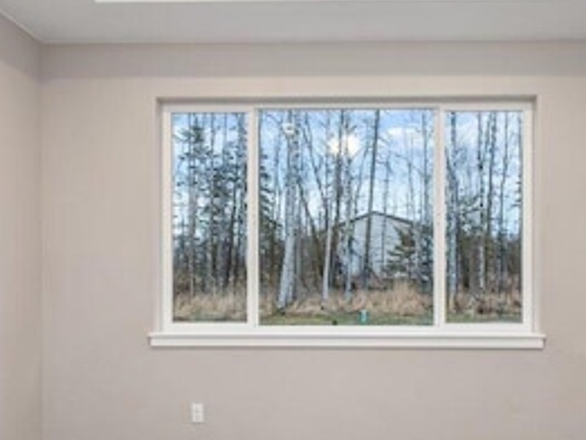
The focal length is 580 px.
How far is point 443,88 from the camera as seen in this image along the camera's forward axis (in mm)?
3494

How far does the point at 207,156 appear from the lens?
149 inches

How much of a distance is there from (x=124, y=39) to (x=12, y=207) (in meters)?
1.19

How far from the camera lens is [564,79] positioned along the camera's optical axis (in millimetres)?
3411

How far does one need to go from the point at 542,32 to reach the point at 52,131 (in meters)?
2.98

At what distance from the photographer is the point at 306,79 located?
11.7 feet

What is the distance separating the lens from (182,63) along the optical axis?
144 inches

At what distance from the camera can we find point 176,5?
124 inches

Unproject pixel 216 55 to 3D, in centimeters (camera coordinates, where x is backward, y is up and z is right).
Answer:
(-365, 98, -44)

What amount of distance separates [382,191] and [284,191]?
25.0 inches

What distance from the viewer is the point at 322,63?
141 inches

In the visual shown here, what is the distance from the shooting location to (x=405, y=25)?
3286 millimetres

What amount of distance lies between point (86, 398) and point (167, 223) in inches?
46.4

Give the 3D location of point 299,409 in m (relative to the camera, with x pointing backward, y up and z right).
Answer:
(-3.42, -1.16, 0.06)

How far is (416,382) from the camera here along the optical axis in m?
3.36

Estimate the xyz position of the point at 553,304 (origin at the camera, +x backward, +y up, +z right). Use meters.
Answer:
(-3.31, -0.51, 1.58)

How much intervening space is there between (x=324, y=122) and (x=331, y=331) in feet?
4.36

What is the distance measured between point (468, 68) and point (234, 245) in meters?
1.80
